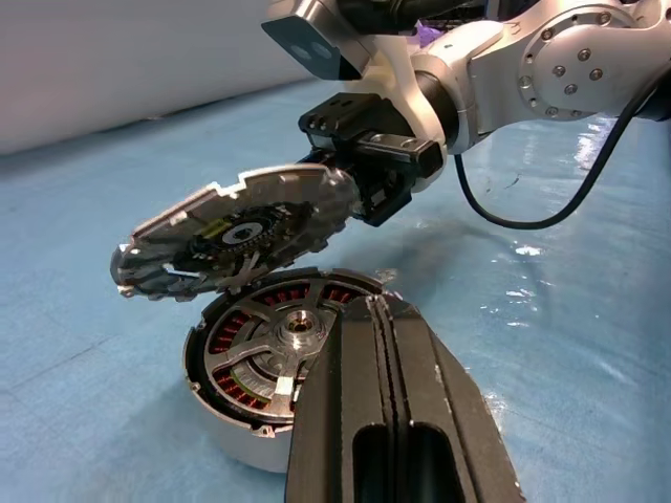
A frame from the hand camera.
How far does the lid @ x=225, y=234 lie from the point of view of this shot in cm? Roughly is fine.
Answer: Approx. 14 centimeters.
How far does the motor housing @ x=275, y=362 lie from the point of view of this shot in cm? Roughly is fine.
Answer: Approx. 16 centimeters.
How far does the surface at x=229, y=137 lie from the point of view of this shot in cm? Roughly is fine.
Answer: Approx. 51 centimeters.
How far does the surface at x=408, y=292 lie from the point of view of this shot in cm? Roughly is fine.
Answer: Approx. 24 centimeters.
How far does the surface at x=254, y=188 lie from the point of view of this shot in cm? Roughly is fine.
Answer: Approx. 12 centimeters.
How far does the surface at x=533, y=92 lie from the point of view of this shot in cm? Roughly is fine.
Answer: Approx. 20 centimeters.
